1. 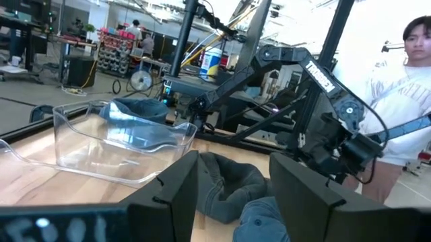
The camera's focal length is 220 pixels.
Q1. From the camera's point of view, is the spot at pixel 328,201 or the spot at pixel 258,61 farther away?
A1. The spot at pixel 258,61.

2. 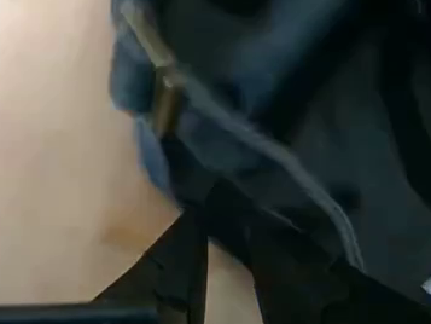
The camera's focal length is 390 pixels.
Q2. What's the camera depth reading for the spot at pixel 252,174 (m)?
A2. 0.117 meters.

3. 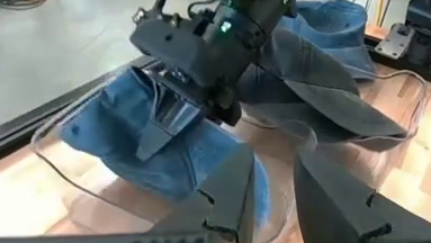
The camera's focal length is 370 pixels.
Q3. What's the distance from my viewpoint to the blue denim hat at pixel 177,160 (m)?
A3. 0.337 meters.

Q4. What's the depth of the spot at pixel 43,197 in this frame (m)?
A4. 0.438 meters.

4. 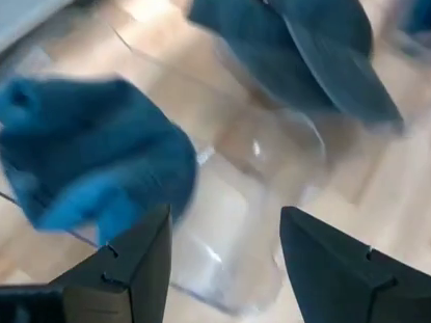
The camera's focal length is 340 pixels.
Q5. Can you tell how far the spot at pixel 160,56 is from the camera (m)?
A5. 0.422 meters.

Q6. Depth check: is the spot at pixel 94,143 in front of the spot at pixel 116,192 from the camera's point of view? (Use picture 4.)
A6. No.

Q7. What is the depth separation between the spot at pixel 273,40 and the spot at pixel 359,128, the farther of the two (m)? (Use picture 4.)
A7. 0.114 meters.

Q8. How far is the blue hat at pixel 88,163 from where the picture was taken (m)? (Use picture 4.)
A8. 0.253 meters.

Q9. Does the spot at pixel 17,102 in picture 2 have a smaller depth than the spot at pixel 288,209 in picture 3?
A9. Yes.

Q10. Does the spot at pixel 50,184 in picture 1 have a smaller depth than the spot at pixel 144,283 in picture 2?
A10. No.

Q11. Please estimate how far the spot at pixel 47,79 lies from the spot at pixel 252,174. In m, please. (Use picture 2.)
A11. 0.071 meters.

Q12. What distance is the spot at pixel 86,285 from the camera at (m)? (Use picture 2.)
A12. 0.119 meters.

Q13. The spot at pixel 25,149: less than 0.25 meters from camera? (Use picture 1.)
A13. No.

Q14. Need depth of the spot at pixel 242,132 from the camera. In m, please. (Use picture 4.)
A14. 0.403 meters.

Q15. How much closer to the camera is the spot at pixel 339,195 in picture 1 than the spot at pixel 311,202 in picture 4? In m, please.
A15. 0.319 meters.

